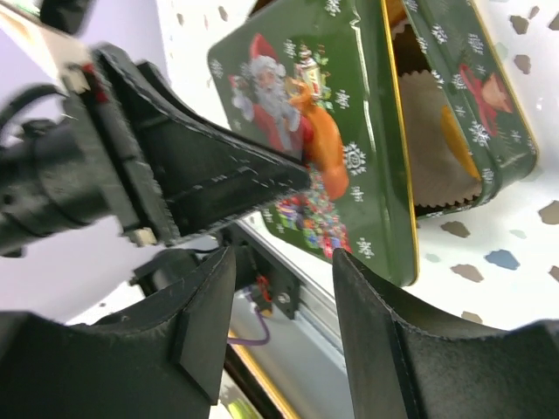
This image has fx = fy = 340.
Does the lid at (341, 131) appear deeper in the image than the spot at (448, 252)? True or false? False.
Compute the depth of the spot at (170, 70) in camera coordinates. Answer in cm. I'd estimate 50.9 cm.
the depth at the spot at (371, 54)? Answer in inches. Estimated at 5.9 in.
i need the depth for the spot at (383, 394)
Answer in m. Close to 0.074 m.
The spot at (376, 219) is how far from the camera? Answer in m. Around 0.180 m.
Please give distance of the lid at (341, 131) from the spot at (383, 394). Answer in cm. It comes to 13.5 cm.
